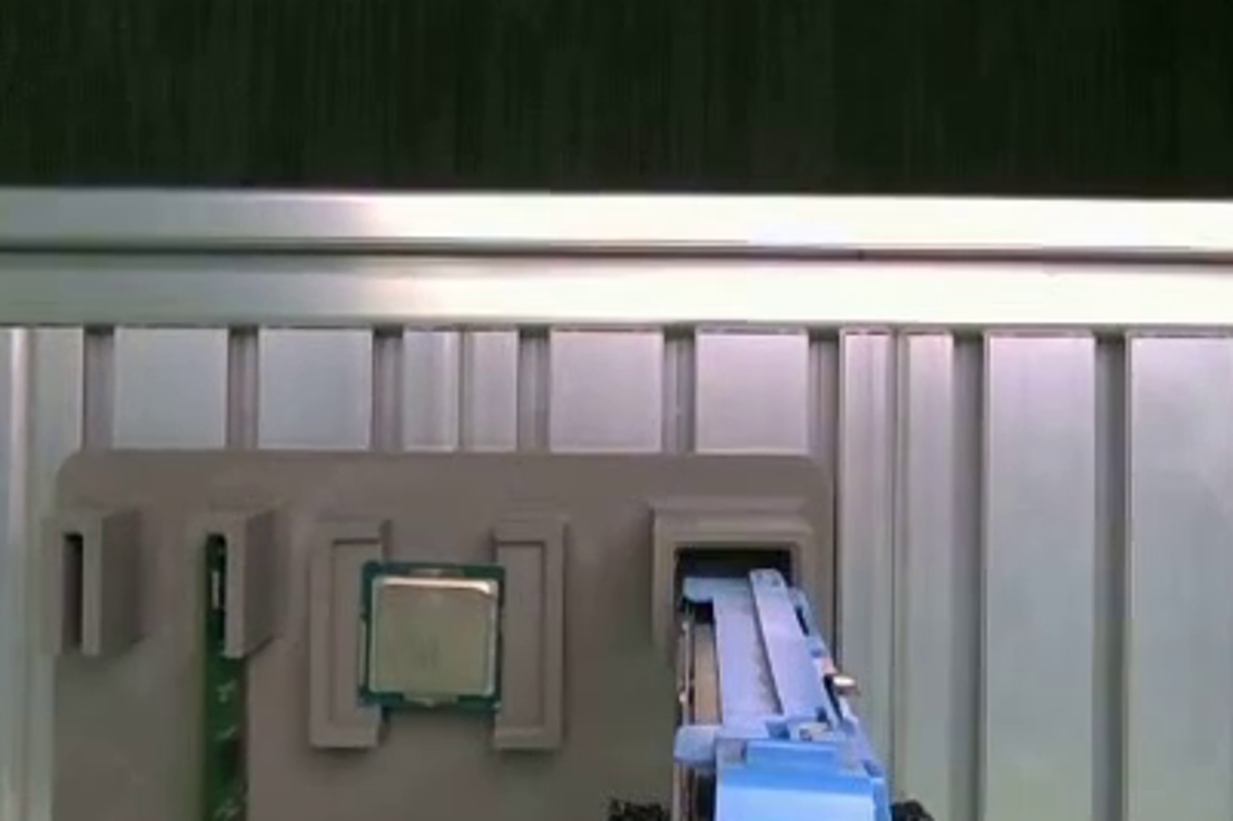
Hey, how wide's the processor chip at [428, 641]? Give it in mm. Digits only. 35
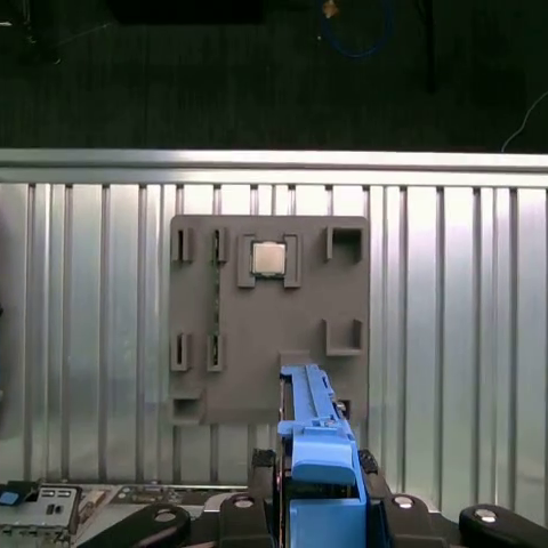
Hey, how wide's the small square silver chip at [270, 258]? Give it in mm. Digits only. 33
